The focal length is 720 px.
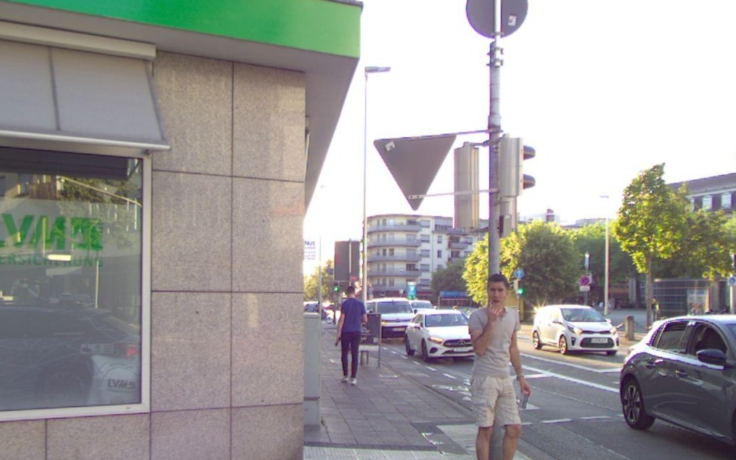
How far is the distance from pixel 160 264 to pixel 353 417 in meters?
4.75

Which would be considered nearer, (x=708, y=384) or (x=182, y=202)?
(x=182, y=202)

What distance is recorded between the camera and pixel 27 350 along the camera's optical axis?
466 cm

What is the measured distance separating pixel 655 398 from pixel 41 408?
24.1ft

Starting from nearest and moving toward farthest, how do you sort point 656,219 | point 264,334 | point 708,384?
point 264,334 → point 708,384 → point 656,219

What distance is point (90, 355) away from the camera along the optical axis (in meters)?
4.90

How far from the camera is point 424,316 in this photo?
876 inches

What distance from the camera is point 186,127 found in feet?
17.7

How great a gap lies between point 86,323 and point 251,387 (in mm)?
1354

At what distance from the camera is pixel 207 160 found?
5447 mm

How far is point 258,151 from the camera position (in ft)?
18.6

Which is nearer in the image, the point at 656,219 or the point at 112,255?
the point at 112,255

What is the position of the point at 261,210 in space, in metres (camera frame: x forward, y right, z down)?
(5.65, -0.85, -0.15)

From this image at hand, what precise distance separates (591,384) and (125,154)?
11.6 m

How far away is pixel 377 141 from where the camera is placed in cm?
754

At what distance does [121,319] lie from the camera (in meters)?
5.04

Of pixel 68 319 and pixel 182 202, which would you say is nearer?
pixel 68 319

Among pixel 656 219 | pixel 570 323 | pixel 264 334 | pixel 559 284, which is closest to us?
pixel 264 334

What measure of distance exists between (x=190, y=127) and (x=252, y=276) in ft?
3.91

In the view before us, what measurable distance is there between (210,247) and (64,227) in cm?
108

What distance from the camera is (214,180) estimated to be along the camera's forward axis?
5.47m

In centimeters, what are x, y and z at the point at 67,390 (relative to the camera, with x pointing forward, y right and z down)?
(480, -212, 109)

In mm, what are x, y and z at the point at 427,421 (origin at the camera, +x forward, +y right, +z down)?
(9234, 740, 2363)
